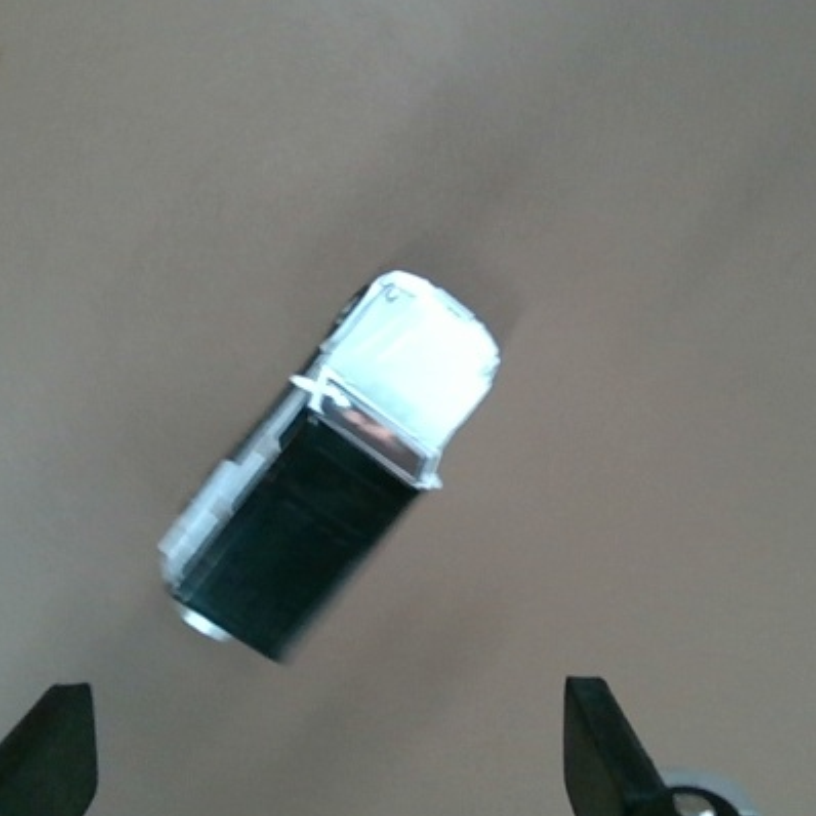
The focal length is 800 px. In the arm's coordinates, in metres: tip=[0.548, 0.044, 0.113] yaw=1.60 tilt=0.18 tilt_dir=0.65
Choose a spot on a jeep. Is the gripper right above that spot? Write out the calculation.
Jeep: at (327, 493)
Where the gripper would land: (321, 539)
Gap right in the image ≈ 0.002 m
Gap up in the image ≈ 0.015 m
Image right, in the arm's axes = (cos(yaw), sin(yaw)) = (cos(1.60), sin(1.60)) = (-0.029, 1.000)
Image up, in the arm's axes = (-sin(yaw), cos(yaw)) = (-1.000, -0.029)
Move = gap right × image right + gap up × image up = 0.002 × (-0.029, 1.000) + 0.015 × (-1.000, -0.029) = (-0.015, 0.002) m
Target = tip + move = (0.548, 0.044) + (-0.015, 0.002) = (0.533, 0.046) m
Distance to move = √((-0.015)² + 0.002²) = 0.015 m
Lined up (within 0.02 m)? 0.015 < 0.02, so yes
